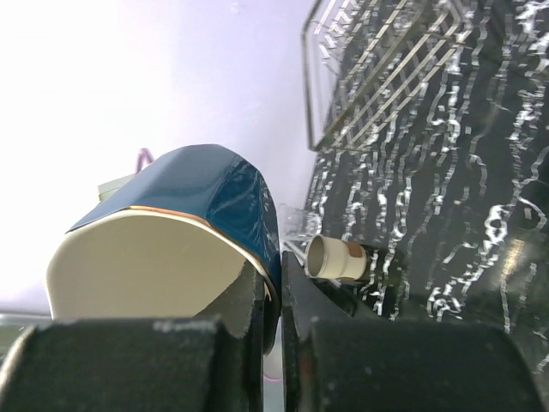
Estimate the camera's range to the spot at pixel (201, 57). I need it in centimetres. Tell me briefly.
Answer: Somewhere near 80.4 cm.
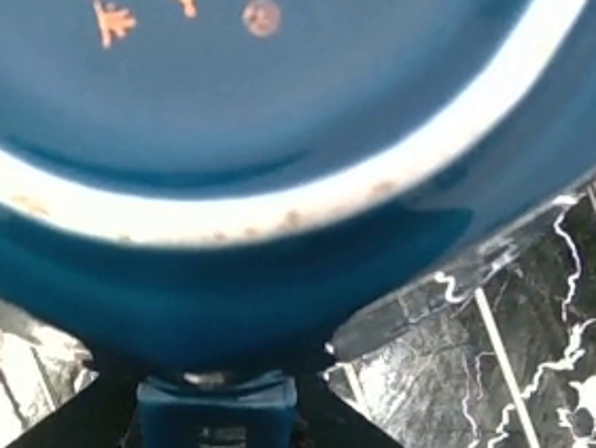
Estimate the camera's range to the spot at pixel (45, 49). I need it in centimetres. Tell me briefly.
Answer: Somewhere near 7.2 cm.
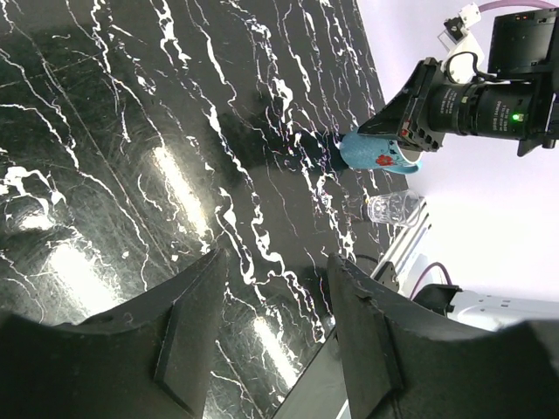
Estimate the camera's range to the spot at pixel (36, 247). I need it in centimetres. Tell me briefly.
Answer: Somewhere near 26.0 cm.
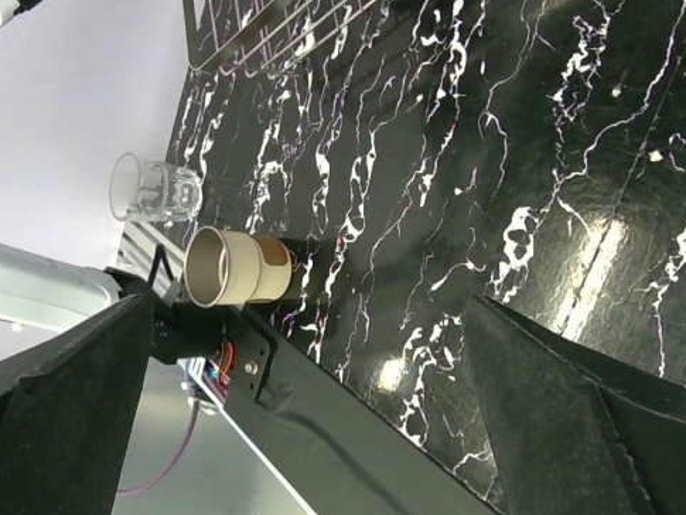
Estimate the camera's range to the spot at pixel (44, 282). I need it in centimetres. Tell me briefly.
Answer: Somewhere near 45.8 cm.
